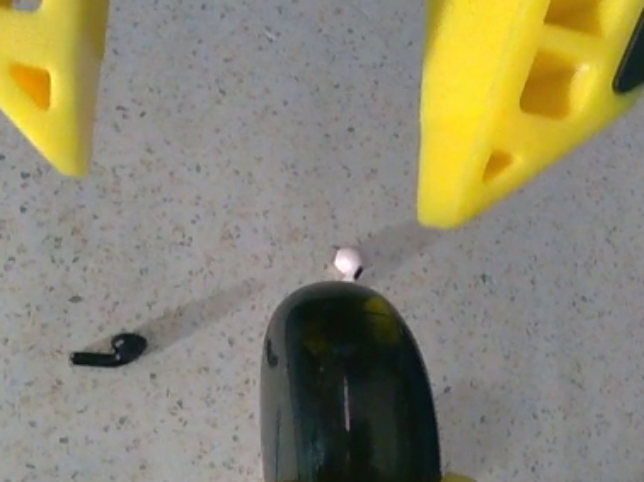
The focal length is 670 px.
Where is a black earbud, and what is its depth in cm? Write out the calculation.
Pixel: (128, 346)
Edges: (84, 365), (145, 339)
Span in pixels = √((145 - 84)² + (365 - 339)²) = 66 px
Actual span ≈ 2.8 cm
Depth = focal length × actual span / span in pixels = 670 × 2.8 / 66 = 28.4 cm
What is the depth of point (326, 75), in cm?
38.7
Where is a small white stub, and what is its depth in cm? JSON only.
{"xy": [348, 263], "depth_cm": 34.6}
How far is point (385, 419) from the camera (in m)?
0.086
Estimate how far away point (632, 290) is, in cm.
43.5
